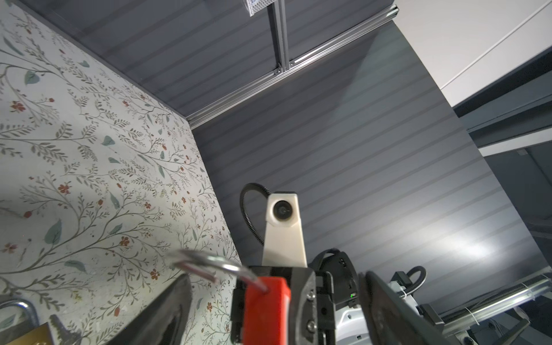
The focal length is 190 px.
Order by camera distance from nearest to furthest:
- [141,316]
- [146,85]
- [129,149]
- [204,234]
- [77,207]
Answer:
[141,316] → [77,207] → [129,149] → [204,234] → [146,85]

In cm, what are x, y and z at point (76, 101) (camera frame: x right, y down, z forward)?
(-34.9, -11.6, 33.8)

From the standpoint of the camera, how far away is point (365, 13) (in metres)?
0.73

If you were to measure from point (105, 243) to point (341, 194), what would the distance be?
67.3 cm

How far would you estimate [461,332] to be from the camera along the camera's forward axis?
0.62 metres

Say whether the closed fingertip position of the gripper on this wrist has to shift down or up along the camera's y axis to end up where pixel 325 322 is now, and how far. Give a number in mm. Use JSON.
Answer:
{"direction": "down", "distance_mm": 84}

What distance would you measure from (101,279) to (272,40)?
0.72 m

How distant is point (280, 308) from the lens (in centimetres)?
10.0

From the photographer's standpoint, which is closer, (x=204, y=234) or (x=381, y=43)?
(x=204, y=234)

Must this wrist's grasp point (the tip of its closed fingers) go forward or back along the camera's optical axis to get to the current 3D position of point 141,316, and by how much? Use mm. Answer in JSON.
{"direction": "back", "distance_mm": 26}

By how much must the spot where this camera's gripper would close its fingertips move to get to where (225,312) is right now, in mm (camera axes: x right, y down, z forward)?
(-124, 275, 389)

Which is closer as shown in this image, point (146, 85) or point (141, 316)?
point (141, 316)

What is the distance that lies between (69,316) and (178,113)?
635mm

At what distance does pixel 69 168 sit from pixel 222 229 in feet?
1.45

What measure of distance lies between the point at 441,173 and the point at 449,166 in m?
0.04

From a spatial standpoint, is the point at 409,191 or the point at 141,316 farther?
the point at 409,191

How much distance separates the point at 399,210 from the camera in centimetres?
70.1

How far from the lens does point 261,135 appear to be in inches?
31.56

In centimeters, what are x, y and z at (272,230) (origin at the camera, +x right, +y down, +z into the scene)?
(-0.4, 5.8, 20.9)

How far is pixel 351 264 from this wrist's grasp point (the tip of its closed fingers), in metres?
0.21

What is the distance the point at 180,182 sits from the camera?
53.9 centimetres

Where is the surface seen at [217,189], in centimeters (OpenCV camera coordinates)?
(-24.2, 6.4, 79.9)

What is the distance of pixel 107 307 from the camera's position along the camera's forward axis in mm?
252

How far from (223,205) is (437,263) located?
794 mm

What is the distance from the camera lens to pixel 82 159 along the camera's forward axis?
30.5 cm

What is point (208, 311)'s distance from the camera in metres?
0.42

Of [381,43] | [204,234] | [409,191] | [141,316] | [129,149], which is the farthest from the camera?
[381,43]
